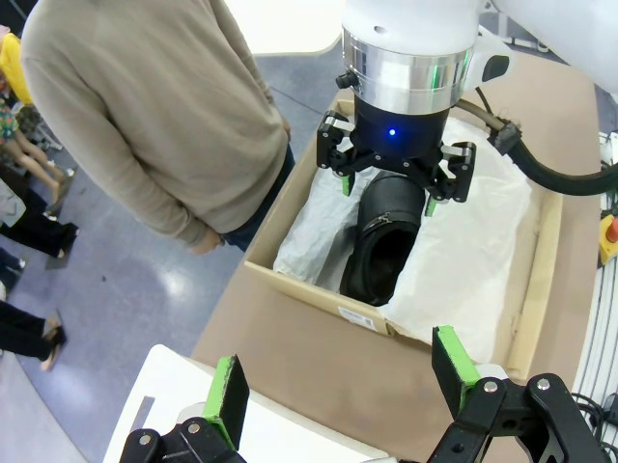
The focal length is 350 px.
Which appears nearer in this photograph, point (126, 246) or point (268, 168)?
point (268, 168)

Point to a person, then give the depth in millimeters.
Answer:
(165, 107), 524 millimeters

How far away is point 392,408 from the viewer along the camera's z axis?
453 mm

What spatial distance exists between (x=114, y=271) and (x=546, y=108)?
2.407 meters

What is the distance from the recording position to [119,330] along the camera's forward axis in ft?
6.152

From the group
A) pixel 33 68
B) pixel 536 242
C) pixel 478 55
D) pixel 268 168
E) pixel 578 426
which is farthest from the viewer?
pixel 268 168

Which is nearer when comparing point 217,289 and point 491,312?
point 491,312

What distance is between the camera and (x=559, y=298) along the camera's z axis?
0.442 m

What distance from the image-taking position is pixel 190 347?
1.678 meters

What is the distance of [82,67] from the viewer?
1.303 ft

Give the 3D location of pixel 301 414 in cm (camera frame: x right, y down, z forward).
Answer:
(-1.2, 26.9, 48.6)

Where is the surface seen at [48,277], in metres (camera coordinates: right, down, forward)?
(-2.177, 0.337, 2.351)

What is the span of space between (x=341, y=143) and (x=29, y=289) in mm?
3310

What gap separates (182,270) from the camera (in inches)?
75.10

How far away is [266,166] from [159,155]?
0.861ft

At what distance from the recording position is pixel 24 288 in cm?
243.2

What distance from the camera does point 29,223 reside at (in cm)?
202.4

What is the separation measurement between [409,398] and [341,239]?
10.31 inches
